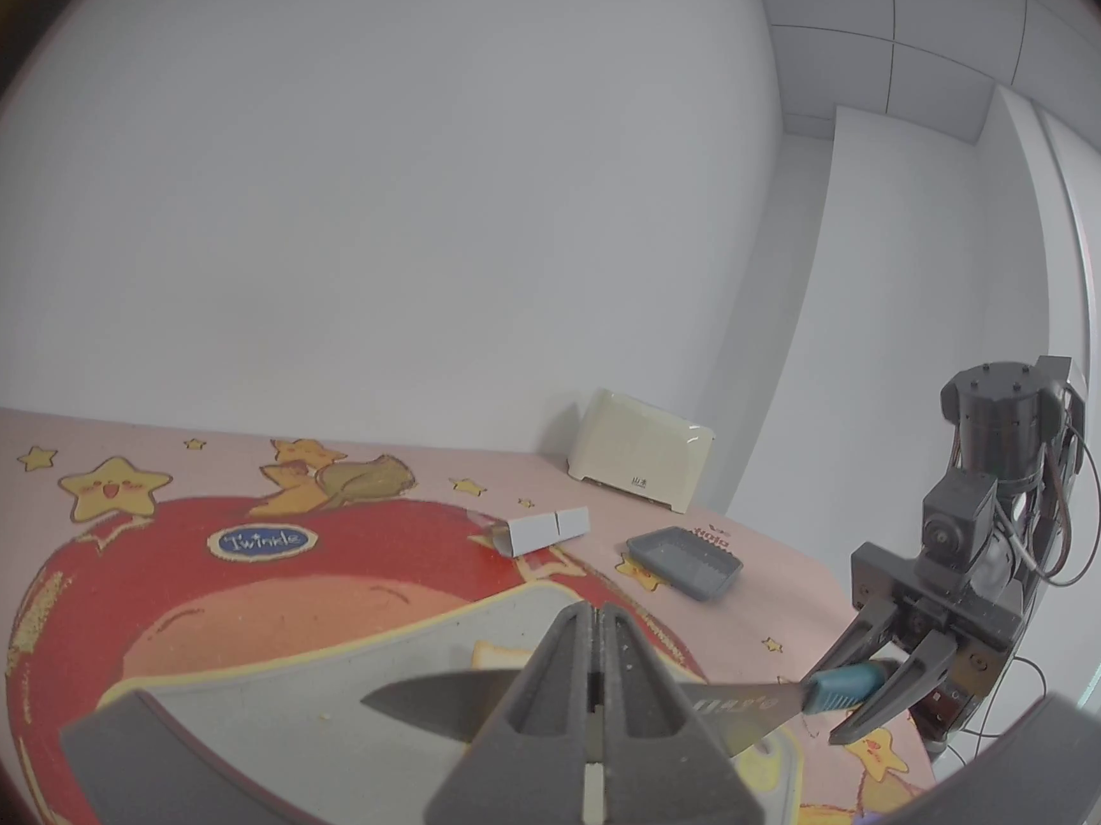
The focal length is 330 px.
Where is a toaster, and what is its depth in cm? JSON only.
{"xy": [637, 449], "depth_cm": 57.4}
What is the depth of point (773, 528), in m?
1.26
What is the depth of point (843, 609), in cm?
38.3
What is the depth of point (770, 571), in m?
0.45
